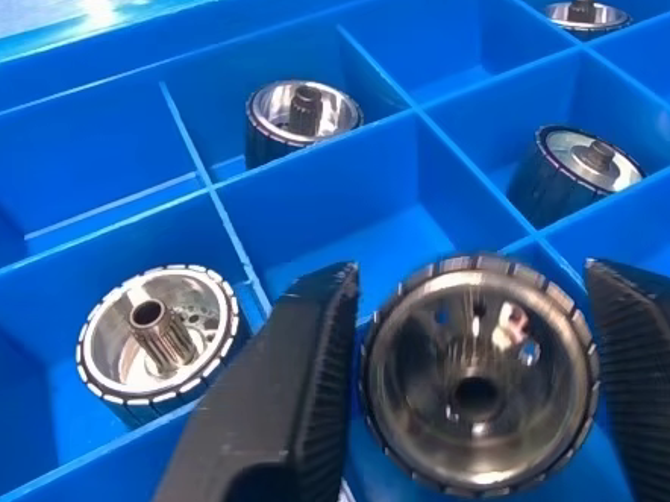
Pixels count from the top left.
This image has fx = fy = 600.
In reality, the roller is 0.036 m wide.
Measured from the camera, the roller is 0.095 m away.
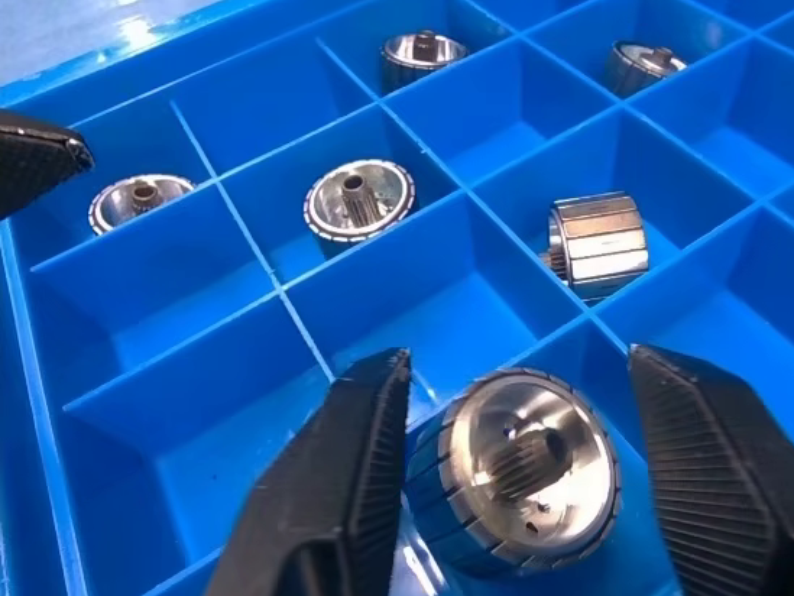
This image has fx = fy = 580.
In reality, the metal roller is 0.044 m wide.
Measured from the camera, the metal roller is 0.112 m away.
